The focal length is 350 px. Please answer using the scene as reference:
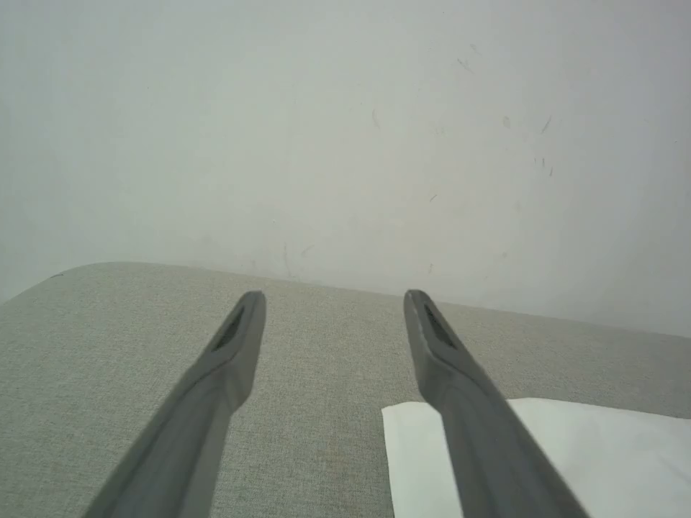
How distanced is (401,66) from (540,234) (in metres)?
0.366

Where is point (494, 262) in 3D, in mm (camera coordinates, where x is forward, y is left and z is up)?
(637, -266, -7)

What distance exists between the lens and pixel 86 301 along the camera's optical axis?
1.305ft

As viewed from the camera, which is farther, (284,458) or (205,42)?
(205,42)

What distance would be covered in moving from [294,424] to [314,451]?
0.027 meters

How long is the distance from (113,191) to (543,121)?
709 millimetres

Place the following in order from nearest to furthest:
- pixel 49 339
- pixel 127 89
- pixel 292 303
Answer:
pixel 49 339 → pixel 292 303 → pixel 127 89

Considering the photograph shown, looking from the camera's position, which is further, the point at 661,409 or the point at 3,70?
the point at 3,70

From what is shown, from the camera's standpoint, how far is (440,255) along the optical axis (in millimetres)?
633

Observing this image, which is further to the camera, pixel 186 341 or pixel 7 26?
pixel 7 26

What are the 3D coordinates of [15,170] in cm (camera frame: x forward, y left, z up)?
(58.3, 56.4, 15.1)

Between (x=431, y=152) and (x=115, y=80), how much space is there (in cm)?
49.4

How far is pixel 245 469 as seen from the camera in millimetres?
231

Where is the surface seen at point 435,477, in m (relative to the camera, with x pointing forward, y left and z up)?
(0.230, -0.058, -0.141)

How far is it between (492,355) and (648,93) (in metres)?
0.486

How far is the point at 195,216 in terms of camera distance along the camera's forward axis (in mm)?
611

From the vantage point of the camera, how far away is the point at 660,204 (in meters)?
0.583

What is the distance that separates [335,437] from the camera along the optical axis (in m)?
0.258

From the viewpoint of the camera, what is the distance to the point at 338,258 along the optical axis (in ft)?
2.098

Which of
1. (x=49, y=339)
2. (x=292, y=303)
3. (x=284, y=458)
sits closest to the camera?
(x=284, y=458)

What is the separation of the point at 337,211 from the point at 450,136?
217mm

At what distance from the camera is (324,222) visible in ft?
2.003

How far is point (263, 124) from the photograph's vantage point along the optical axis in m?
0.543
